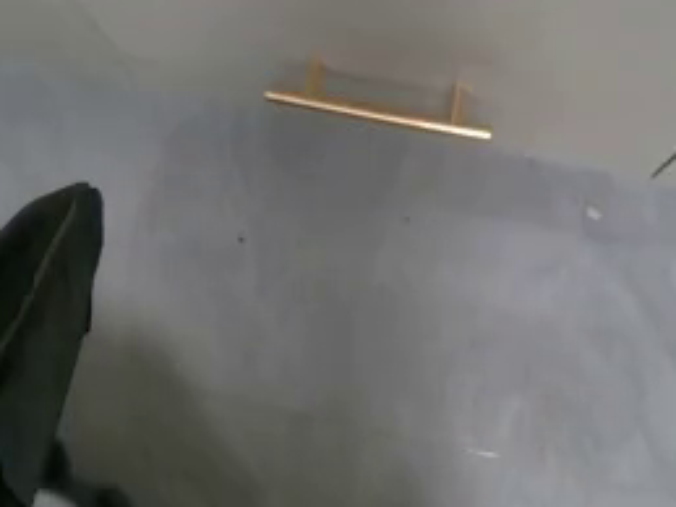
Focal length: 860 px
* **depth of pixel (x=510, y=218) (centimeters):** 74
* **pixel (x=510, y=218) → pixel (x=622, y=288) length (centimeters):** 11
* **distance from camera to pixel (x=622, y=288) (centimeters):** 73
